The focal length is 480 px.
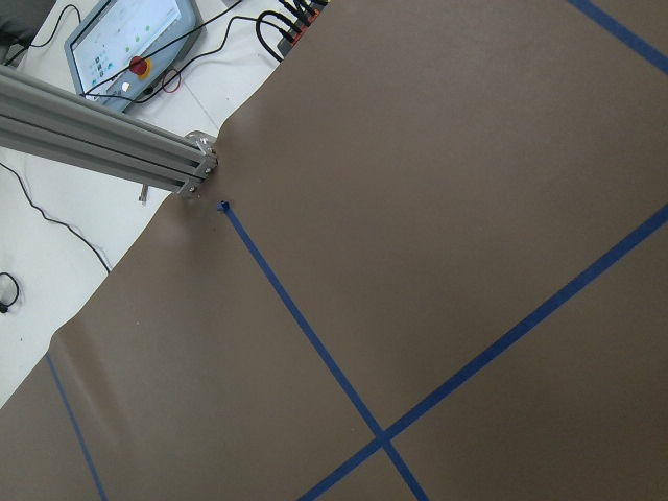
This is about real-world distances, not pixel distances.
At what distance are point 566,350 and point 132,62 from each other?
777 millimetres

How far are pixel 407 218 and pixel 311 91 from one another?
0.193 m

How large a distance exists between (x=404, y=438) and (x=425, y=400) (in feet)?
0.142

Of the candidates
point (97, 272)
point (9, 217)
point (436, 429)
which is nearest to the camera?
point (436, 429)

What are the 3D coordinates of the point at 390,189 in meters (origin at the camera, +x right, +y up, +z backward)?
(0.056, 0.061, -0.490)

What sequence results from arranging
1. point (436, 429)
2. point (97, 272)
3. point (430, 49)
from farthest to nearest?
point (97, 272) > point (430, 49) > point (436, 429)

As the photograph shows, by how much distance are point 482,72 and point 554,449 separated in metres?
0.340

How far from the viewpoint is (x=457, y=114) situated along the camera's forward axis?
0.464 m

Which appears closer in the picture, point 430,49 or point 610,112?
point 610,112

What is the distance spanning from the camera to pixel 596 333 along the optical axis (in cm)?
39.0

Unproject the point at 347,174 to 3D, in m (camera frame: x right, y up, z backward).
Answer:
(0.013, 0.080, -0.517)

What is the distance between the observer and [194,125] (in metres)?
0.784

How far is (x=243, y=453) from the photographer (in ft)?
1.794

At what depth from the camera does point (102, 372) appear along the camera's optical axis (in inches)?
26.67

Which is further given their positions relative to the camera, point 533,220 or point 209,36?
point 209,36

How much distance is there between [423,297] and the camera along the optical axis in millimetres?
463

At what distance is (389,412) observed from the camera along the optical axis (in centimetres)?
46.7

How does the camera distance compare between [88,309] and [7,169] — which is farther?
[7,169]

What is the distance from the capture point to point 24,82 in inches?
16.11

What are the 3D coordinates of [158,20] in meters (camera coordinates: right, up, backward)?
(-0.296, 0.383, -0.806)

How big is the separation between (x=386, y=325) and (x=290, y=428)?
16.0cm

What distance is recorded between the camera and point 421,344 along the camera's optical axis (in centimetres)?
45.9

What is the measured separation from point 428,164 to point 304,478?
348mm
